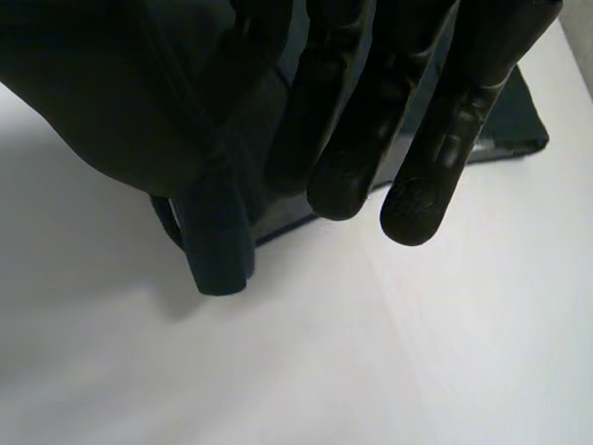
Which of these two is further from the camera: the spot at pixel (147, 382), the spot at pixel (592, 214)?
Answer:
The spot at pixel (592, 214) is the more distant one.
Report the depth value at the spot at pixel (266, 245).
Answer:
Looks like 8.1 inches.
Tell me the distance from the viewpoint to the spot at pixel (67, 435).
Answer:
5.4 inches from the camera.
Find the distance between the spot at pixel (382, 258) and the camera.
Answer:
It's 10.1 inches away.
depth of the spot at pixel (144, 393)
Answer:
Around 6.1 inches.
Please compute the straight-line distance between the spot at pixel (266, 245) and the spot at pixel (382, 258).
Answer:
Best guess: 3.2 inches.
What distance separates the spot at pixel (329, 416) from the camera?
Answer:
8.1 inches or so.
If you stretched a string from the spot at pixel (329, 416) straight to the spot at pixel (67, 435), how long would it be?
Answer:
roughly 4.4 inches
